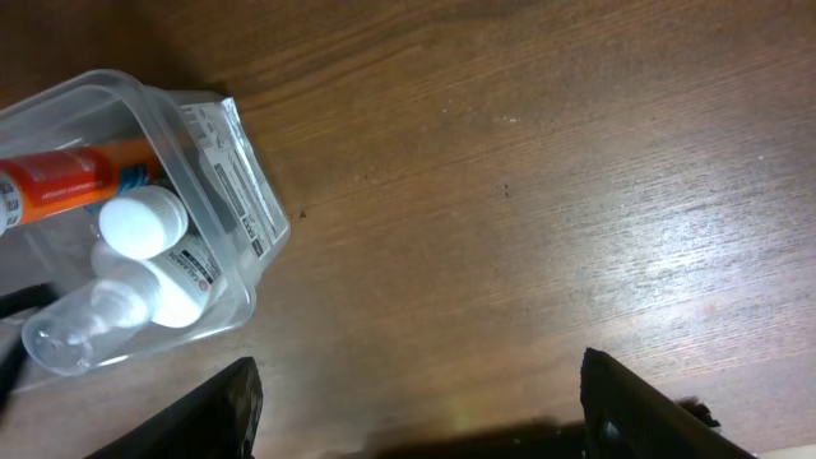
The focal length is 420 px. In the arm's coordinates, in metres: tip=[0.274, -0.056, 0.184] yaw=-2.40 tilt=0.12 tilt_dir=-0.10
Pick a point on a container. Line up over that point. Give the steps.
Container: pixel (97, 110)
Spot straight below the gripper: (429, 182)
Gap right in the picture ≈ -0.166 m
Gap up in the picture ≈ 0.051 m
Picture right, in the arm's axes = (cos(yaw), sin(yaw)) = (cos(-2.40), sin(-2.40)) = (-0.737, -0.675)
Picture up, in the arm's axes = (-sin(yaw), cos(yaw)) = (0.675, -0.737)
Move = gap right * picture right + gap up * picture up = -0.166 * (-0.737, -0.675) + 0.051 * (0.675, -0.737) = (0.157, 0.074) m
Target = tip + move = (0.274, -0.056) + (0.157, 0.074) = (0.431, 0.018) m
Distance to move = sqrt(0.157^2 + 0.074^2) = 0.174 m
Lined up to begin with (within 0.02 m)? 0.174 >= 0.02, so no
